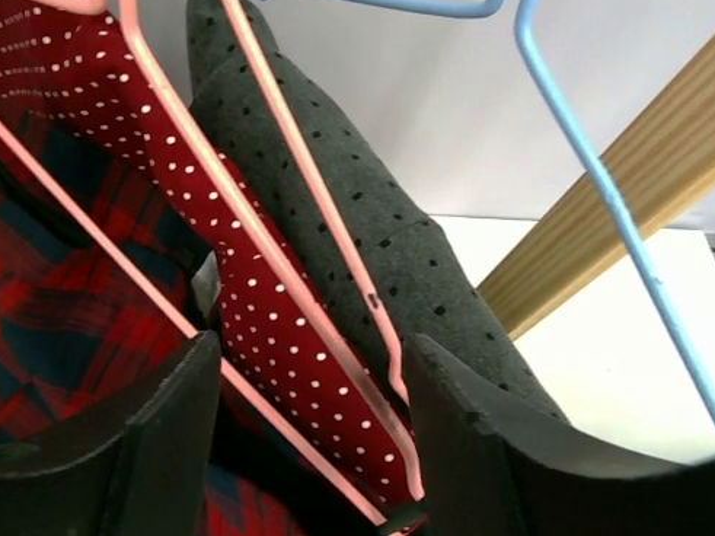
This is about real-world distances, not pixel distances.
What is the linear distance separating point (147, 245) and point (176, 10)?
0.195 metres

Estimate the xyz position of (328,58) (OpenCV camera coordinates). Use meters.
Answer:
(-0.025, -0.176, 0.479)

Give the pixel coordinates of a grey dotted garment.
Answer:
(395, 242)

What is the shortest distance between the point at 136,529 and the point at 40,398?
388 millimetres

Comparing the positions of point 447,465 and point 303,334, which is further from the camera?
point 303,334

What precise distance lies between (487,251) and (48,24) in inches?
22.59

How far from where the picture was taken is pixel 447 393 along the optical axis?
10.3 cm

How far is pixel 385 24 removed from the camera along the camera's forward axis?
1.491 feet

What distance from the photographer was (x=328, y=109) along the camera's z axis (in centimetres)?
29.3

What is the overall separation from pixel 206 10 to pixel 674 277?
0.723 metres

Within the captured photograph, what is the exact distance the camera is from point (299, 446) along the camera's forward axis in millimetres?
217

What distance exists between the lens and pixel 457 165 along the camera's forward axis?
2.105 feet

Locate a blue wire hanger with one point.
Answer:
(613, 198)

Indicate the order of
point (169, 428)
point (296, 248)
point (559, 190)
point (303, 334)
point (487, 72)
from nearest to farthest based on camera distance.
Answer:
point (169, 428) → point (303, 334) → point (296, 248) → point (487, 72) → point (559, 190)

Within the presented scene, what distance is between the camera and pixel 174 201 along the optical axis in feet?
0.823

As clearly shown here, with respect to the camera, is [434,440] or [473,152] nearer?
[434,440]

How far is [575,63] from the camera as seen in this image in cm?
52.2

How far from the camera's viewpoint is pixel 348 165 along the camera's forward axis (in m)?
0.272

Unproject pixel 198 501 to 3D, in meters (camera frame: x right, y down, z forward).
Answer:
(-0.033, 0.049, 0.116)
